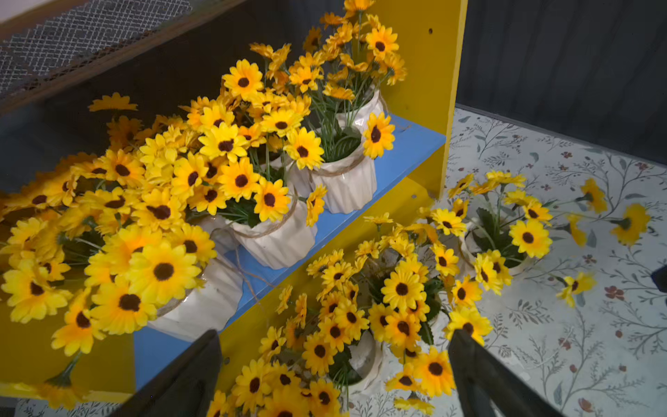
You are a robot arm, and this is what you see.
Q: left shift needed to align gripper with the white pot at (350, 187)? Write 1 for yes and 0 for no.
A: 0
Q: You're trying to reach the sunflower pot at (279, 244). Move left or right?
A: For the sunflower pot at (279, 244), it's left.
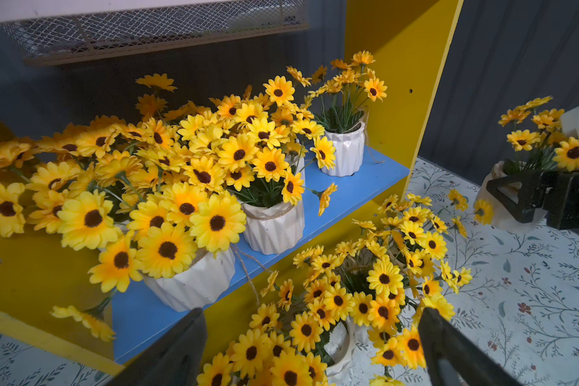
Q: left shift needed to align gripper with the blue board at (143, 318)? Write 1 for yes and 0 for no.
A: 1
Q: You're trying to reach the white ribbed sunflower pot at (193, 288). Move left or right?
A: For the white ribbed sunflower pot at (193, 288), it's left.
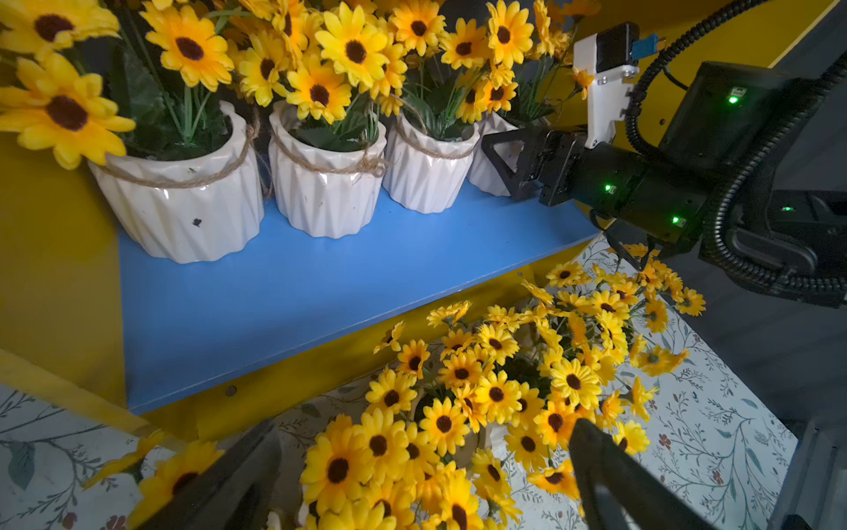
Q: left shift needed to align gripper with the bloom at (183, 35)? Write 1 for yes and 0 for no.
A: 1
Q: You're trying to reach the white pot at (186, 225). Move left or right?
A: For the white pot at (186, 225), it's left.
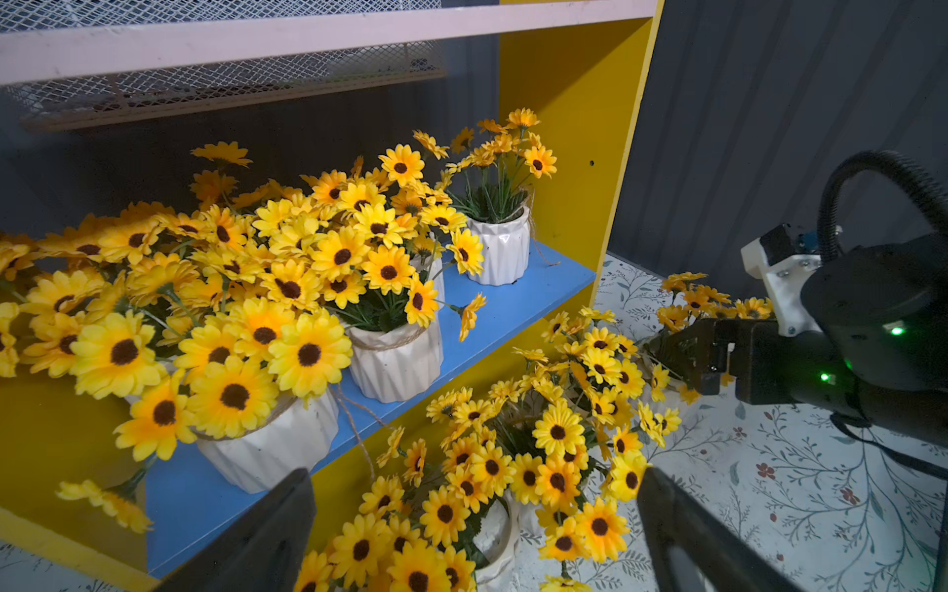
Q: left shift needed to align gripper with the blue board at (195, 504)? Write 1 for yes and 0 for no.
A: 1
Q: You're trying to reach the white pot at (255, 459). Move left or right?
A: For the white pot at (255, 459), it's left.
